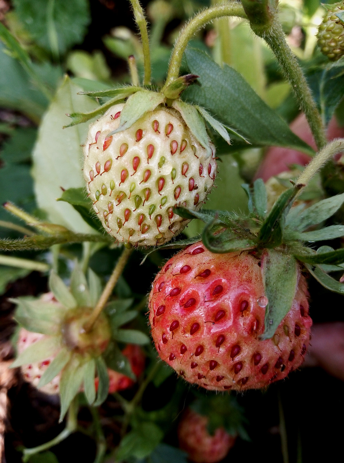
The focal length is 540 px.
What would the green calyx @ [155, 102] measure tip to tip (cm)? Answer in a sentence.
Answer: Measured end to end, the green calyx @ [155, 102] is approximately 2.6 centimetres.
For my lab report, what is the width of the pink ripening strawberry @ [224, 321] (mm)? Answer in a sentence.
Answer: The breadth of the pink ripening strawberry @ [224, 321] is about 26 millimetres.
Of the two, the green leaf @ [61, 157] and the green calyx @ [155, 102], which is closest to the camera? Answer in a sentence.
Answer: Checking the green leaf @ [61, 157] against the green calyx @ [155, 102], the one with less depth is the green calyx.
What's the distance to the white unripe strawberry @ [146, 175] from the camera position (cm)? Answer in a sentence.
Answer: From the viewpoint of this photo, the white unripe strawberry @ [146, 175] is 8.0 centimetres away.
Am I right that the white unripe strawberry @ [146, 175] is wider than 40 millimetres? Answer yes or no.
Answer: no
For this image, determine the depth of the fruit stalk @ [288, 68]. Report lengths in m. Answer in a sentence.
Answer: Measured from the camera, the fruit stalk @ [288, 68] is 0.088 metres away.
